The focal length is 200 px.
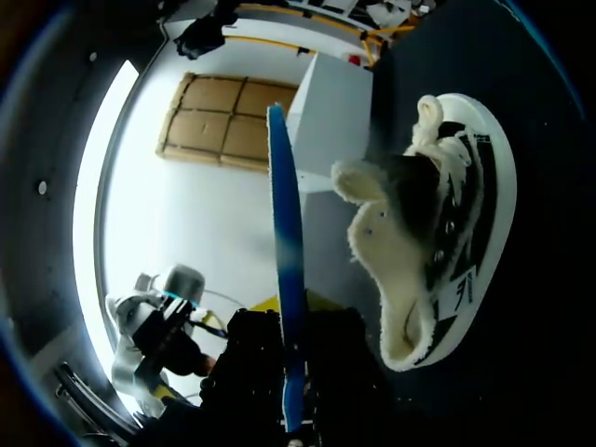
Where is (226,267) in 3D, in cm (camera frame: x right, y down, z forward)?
(-59.0, 38.6, 153.7)

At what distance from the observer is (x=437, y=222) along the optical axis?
86mm

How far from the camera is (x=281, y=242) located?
7.5 cm

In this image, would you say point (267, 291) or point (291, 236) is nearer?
point (291, 236)

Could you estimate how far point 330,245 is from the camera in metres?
0.454

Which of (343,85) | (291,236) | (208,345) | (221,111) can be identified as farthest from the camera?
(208,345)

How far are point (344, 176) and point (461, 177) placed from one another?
0.078 meters

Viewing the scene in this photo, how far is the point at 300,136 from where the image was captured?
32.6cm

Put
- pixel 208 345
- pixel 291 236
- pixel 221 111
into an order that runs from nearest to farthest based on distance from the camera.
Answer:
1. pixel 291 236
2. pixel 221 111
3. pixel 208 345

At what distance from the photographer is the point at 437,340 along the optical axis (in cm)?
10.0

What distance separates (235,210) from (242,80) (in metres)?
1.119

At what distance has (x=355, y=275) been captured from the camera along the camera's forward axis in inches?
12.60

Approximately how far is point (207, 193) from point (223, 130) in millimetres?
510

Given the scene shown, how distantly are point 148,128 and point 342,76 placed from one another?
6.012 feet

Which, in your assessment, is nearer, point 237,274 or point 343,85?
point 343,85

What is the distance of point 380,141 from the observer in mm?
310

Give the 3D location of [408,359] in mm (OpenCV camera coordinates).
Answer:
(92, 116, 114)

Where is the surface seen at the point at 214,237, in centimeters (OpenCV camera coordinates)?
(-67.2, 12.8, 149.7)

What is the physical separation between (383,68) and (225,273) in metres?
1.654

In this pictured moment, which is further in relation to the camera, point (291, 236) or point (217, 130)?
point (217, 130)

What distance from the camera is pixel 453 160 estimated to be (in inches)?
3.52

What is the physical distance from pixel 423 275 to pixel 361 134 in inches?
13.31

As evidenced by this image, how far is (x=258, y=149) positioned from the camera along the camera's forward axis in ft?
4.490
